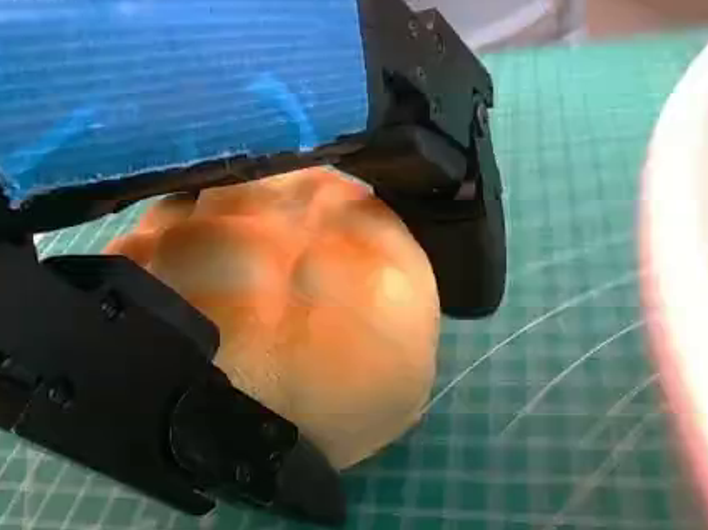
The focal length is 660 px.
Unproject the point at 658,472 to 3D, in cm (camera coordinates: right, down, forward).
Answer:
(6.8, 4.6, 14.5)

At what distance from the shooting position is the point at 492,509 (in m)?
0.15

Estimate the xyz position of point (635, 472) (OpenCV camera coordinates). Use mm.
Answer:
(63, 47, 146)

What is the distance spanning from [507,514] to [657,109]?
19.6 centimetres

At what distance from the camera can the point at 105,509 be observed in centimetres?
16.8

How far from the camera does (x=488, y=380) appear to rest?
0.574 feet

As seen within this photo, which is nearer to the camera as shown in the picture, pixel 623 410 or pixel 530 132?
pixel 623 410

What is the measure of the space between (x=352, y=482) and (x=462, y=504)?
0.03 metres

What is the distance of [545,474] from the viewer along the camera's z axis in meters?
0.15

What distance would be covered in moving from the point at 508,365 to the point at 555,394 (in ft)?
0.05

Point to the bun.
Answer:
(292, 294)

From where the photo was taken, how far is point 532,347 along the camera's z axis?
181mm

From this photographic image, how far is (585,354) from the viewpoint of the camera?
17.5 cm

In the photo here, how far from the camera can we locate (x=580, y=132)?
264 millimetres

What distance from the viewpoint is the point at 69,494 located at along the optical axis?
17.4cm

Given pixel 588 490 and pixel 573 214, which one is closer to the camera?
pixel 588 490

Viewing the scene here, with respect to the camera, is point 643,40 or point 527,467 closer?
point 527,467
